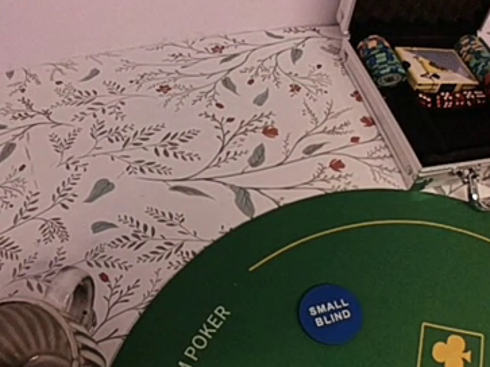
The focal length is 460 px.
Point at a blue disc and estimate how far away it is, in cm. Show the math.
Location: (332, 316)
Opposite edges: (298, 314), (362, 314)
Apparent size = 362 - 298 = 64 px
Physical size ≈ 4.9 cm
Depth = focal length × physical size / apparent size = 460 × 4.9 / 64 = 35.2 cm
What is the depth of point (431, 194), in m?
0.42
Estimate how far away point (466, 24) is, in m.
0.54
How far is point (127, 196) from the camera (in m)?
0.39
